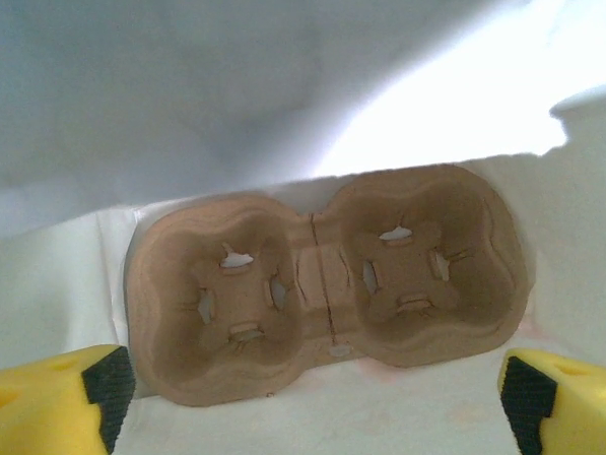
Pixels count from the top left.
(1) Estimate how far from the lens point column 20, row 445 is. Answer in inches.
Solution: 2.4 in.
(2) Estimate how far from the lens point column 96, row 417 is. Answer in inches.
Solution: 3.2 in.
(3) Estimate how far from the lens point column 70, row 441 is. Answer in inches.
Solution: 2.9 in.
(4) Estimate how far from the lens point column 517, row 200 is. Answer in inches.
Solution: 10.3 in.
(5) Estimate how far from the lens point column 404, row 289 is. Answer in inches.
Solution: 10.0 in.
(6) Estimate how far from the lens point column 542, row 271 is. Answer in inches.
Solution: 10.3 in.
